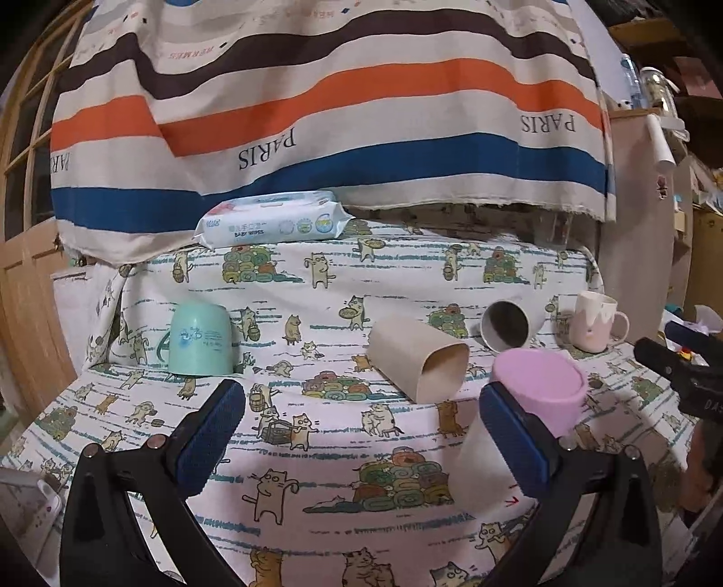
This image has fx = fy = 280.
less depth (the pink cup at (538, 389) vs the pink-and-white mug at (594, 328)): The pink cup.
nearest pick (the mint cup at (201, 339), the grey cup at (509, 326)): The mint cup.
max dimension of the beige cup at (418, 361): 123 mm.
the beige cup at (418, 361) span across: 76 mm.
